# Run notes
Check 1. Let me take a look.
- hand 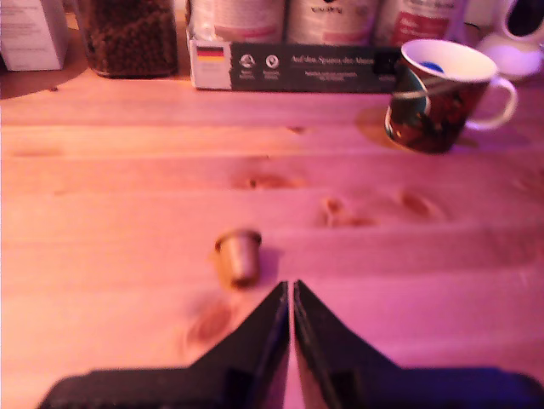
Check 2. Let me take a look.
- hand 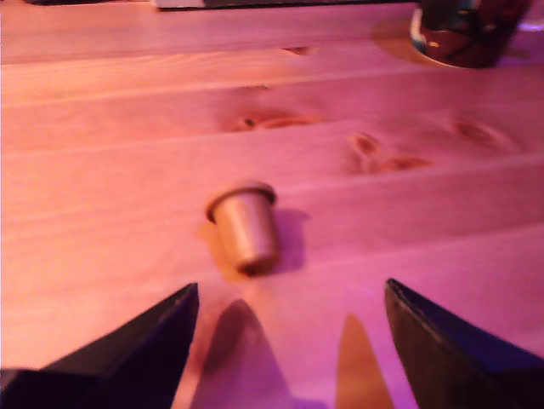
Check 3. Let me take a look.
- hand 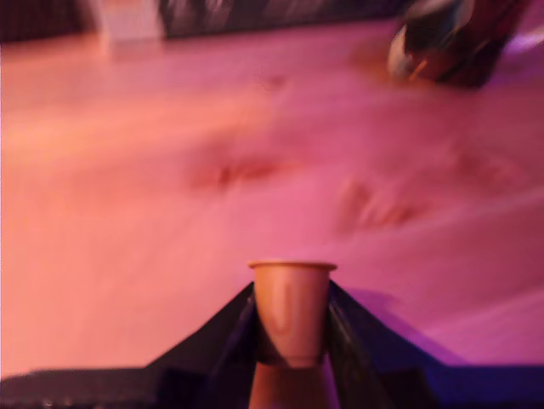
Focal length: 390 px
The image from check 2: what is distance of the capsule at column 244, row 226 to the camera approximately 14.7cm
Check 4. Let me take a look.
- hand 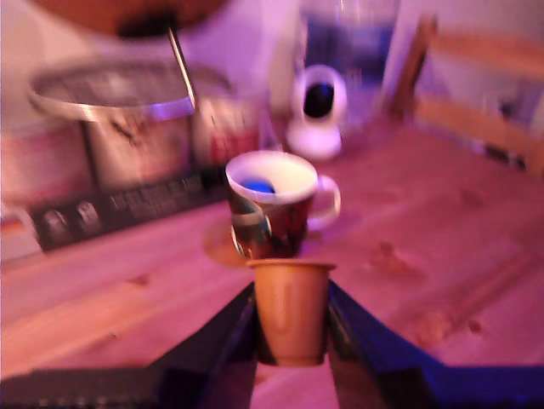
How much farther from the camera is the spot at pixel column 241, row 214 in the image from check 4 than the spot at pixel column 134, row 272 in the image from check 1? 8.3cm
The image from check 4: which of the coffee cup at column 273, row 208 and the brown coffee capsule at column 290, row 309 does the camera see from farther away the coffee cup
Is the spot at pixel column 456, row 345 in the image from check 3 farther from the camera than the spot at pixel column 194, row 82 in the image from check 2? no
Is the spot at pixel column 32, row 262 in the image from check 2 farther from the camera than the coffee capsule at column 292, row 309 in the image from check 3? yes
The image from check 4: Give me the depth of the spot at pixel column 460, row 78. approximately 90.2cm
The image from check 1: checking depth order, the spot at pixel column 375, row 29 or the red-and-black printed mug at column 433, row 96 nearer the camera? the red-and-black printed mug at column 433, row 96
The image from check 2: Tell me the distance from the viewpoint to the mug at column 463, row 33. approximately 26.0cm
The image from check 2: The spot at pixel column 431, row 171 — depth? approximately 20.5cm
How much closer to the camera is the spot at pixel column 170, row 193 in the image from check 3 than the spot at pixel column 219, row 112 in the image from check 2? 3.0cm
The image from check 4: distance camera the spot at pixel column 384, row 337 approximately 9.1cm
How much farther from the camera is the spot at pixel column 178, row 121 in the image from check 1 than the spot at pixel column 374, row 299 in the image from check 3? 21.3cm
